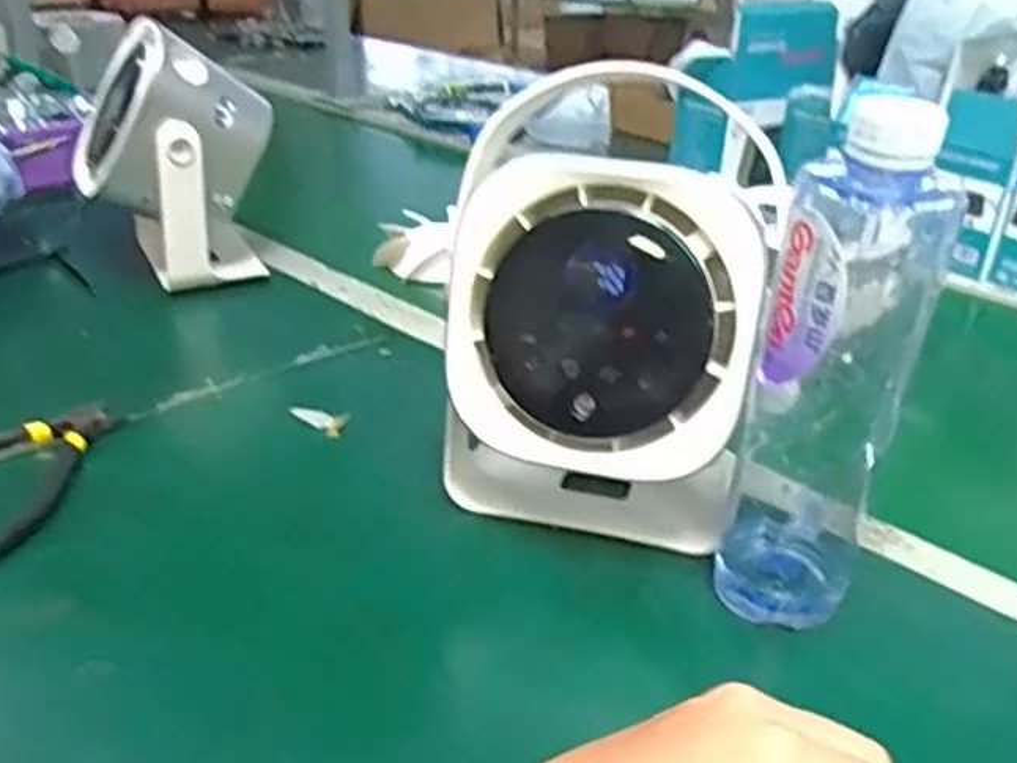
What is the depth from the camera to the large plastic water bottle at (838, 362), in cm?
39.6
